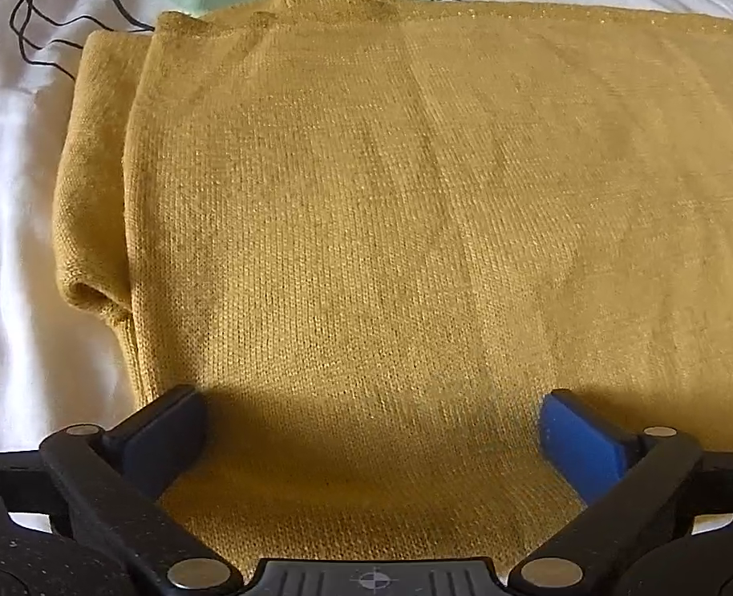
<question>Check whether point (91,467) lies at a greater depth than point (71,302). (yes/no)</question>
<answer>No.</answer>
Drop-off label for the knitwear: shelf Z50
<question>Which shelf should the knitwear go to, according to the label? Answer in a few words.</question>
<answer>Shelf Z50</answer>
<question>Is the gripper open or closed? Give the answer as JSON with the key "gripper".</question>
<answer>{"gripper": "open"}</answer>
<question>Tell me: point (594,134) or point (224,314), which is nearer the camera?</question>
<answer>Closer: point (224,314)</answer>
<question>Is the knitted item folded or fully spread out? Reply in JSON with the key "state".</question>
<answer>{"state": "folded"}</answer>
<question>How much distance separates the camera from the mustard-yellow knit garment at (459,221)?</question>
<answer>That's 0.17 metres.</answer>
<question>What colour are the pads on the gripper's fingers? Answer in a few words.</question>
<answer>Blue</answer>
